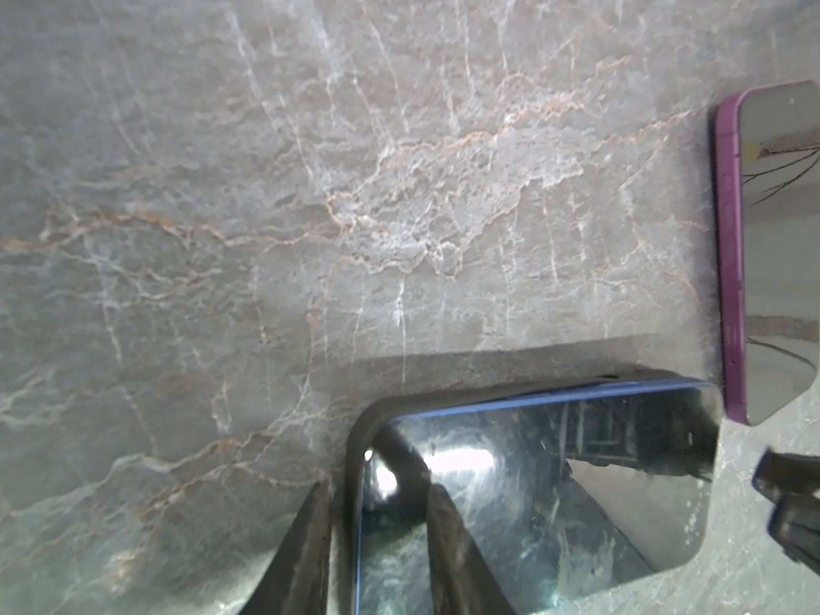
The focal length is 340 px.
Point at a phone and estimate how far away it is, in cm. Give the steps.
Position in the image: (770, 120)
Edges: (767, 86), (771, 414)
Size in pixels = √((771 − 767)² + (414 − 86)²) = 328 px
Actual size ≈ 14.7 cm
Depth = focal length × actual size / size in pixels = 340 × 14.7 / 328 = 15.2 cm
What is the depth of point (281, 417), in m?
0.093
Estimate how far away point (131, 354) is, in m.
0.080
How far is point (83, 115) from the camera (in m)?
0.074
